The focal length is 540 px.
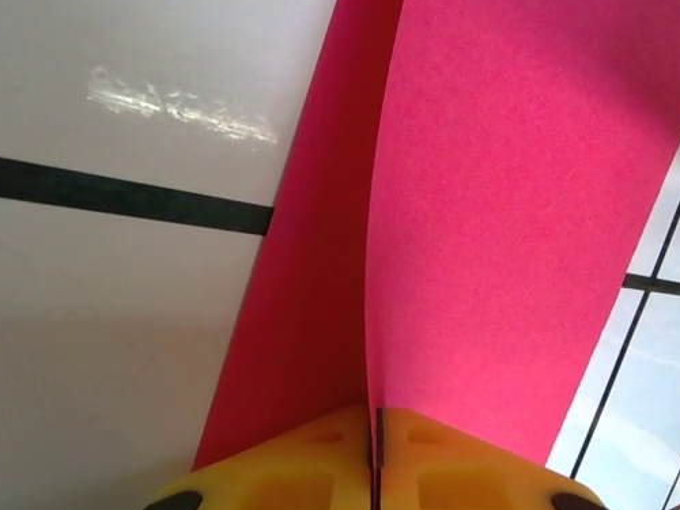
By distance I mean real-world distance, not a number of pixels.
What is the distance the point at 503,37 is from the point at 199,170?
5.2 centimetres

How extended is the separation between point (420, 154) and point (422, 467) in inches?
1.74

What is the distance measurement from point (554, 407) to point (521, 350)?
29 millimetres

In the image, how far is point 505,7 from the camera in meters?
0.08

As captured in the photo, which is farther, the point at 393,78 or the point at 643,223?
the point at 643,223

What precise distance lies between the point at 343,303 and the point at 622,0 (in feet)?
0.25

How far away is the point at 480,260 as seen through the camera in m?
0.10

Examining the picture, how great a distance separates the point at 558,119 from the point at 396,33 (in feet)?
0.14

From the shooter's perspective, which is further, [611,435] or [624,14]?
[611,435]

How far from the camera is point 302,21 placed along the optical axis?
2.54 inches

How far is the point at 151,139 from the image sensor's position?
0.06 meters

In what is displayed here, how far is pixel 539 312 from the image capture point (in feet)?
0.38

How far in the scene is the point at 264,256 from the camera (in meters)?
0.07

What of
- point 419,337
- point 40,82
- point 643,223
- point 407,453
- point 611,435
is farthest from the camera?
point 611,435

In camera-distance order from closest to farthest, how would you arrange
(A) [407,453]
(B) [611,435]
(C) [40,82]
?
(C) [40,82] < (A) [407,453] < (B) [611,435]

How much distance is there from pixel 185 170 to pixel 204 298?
0.02 m

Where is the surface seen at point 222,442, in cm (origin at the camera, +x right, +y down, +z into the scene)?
(-1.7, 2.7, 7.9)

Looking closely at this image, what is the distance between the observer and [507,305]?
107 millimetres

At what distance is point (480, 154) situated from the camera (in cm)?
8.8

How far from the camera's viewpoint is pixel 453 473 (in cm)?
7.0

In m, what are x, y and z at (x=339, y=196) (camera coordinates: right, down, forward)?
(0.000, -0.008, 0.076)

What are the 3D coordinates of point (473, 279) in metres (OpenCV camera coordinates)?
(0.025, 0.004, 0.098)

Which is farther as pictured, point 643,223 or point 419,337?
point 643,223
